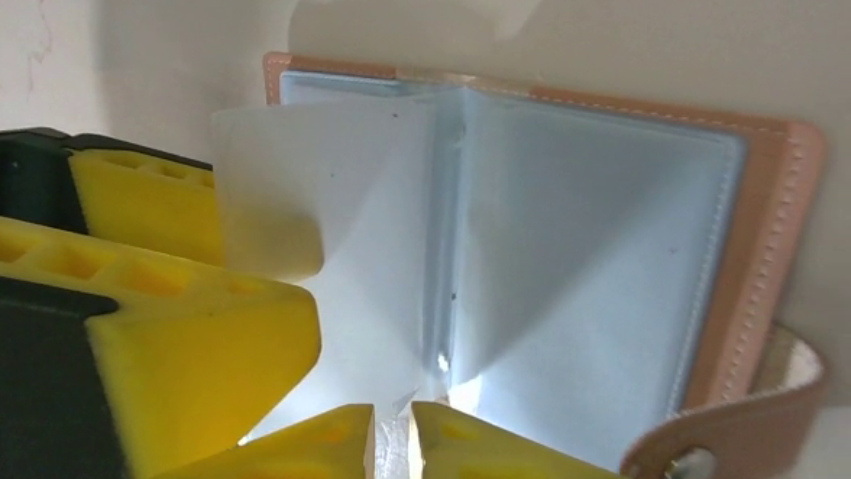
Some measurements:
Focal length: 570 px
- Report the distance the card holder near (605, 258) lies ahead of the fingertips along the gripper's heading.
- around 4.1 cm
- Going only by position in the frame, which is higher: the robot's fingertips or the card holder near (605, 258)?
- the card holder near (605, 258)
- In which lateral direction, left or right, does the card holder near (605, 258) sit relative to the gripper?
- right
